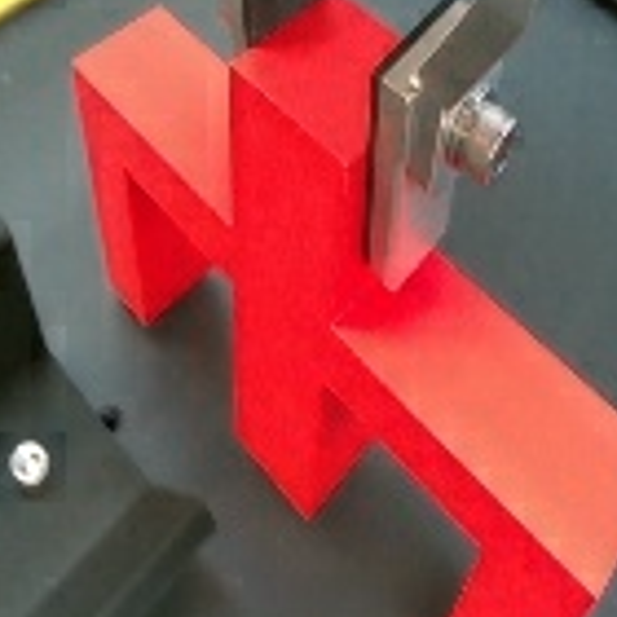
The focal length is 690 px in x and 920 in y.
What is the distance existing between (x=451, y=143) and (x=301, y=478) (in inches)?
3.87

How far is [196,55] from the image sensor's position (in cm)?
18.8

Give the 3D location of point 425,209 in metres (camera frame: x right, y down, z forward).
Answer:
(0.023, -0.014, 0.135)

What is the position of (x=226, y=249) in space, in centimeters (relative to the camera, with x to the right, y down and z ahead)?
(-2.0, -1.1, 16.6)

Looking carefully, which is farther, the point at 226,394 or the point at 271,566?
the point at 226,394

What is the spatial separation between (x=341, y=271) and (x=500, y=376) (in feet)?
0.122

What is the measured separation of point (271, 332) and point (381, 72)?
0.066 meters

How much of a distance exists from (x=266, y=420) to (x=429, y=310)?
6.1cm

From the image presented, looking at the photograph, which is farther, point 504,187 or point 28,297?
point 504,187

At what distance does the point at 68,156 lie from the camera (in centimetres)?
26.3

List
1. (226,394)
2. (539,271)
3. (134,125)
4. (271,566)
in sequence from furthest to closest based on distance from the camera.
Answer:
(539,271)
(226,394)
(271,566)
(134,125)

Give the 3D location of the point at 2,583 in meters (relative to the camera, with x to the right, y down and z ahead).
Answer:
(-0.082, 0.056, 0.182)

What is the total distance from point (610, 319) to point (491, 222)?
1.99 inches

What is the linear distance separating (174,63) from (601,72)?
0.212m

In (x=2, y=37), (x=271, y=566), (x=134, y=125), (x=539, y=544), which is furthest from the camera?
(x=2, y=37)

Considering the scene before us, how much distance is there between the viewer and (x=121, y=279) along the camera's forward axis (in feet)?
0.742

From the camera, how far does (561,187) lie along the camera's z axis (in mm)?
277

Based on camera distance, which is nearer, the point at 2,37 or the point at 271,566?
the point at 271,566

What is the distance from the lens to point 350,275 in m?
0.143

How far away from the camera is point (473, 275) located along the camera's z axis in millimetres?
252

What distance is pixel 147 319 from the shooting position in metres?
0.227

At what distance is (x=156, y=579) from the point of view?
0.511 feet

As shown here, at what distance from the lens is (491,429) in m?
0.137
